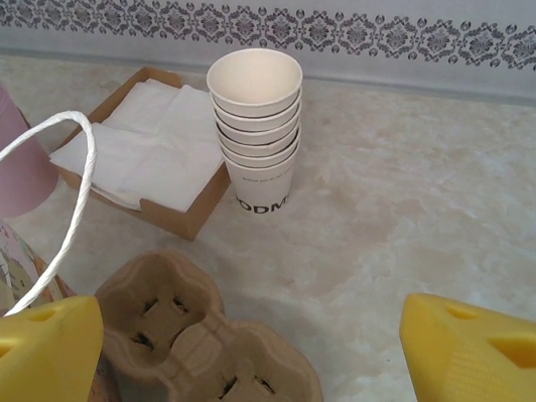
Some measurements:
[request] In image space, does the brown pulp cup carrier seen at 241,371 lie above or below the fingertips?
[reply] Below.
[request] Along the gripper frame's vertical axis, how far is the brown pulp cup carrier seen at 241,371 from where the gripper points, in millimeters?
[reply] Down by 240 mm.
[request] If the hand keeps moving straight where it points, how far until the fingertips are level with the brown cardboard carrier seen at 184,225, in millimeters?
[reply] 305 mm.
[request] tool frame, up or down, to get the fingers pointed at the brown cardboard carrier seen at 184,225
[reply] Down.
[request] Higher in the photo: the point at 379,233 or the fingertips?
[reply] The point at 379,233.
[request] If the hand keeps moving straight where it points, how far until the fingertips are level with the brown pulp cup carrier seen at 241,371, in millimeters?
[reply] 163 mm.
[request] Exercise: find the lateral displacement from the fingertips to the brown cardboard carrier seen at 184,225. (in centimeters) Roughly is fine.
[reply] Left by 7 cm.
